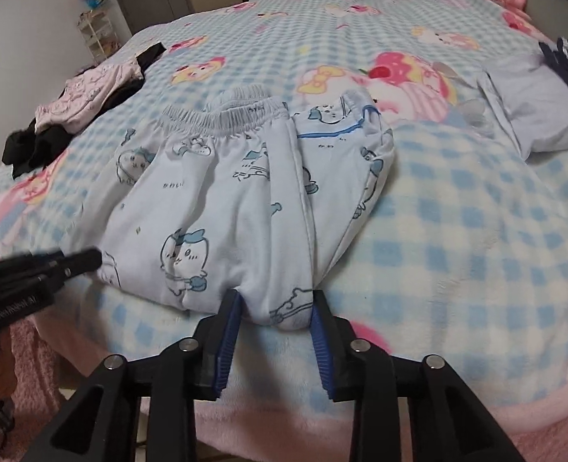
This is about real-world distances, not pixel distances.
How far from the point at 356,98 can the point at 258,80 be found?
0.558 ft

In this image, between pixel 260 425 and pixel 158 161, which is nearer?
pixel 260 425

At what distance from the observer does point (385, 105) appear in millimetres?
215

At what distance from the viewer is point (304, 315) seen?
111 mm

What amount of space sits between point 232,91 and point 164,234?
150 millimetres

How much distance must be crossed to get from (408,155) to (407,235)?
0.062 meters

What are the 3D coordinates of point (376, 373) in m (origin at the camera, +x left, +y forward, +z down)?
(-0.027, 0.063, 0.041)

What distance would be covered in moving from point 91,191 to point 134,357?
0.137 metres

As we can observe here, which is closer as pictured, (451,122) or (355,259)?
(355,259)

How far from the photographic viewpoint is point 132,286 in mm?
132

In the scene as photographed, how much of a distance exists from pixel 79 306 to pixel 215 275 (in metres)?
0.128

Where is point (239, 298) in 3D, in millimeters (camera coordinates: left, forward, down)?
(20, 112, 30)

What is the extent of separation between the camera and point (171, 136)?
7.51 inches

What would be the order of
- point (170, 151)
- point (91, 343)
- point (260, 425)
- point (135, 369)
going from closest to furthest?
point (135, 369) → point (260, 425) → point (91, 343) → point (170, 151)

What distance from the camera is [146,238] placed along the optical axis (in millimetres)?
135

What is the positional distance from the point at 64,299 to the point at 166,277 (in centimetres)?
12.2

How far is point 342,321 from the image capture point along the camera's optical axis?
0.092 metres

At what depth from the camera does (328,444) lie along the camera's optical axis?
92 mm

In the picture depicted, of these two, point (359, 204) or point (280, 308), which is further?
point (359, 204)

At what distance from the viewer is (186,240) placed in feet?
0.426

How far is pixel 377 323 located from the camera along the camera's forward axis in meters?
0.112

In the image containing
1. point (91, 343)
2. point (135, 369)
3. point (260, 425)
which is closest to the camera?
point (135, 369)

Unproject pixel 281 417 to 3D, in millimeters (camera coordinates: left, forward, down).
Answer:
(0, 103, 94)
